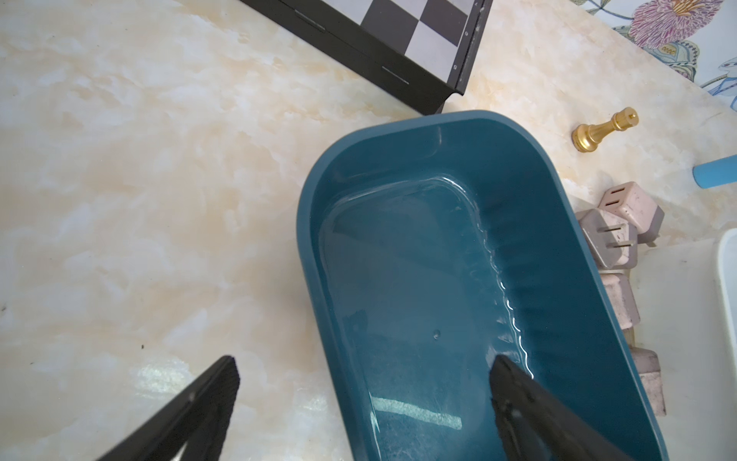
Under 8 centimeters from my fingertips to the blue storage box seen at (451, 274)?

No.

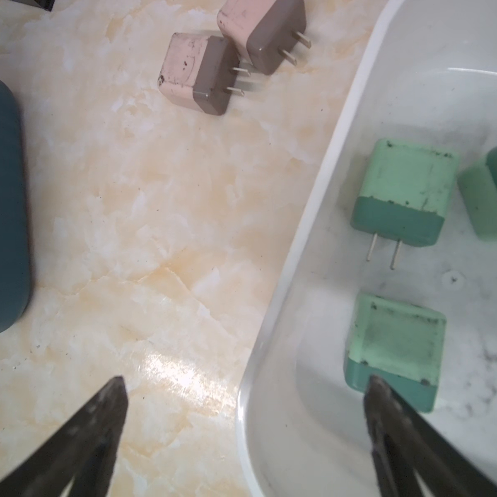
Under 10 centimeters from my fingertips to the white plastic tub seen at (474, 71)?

No.

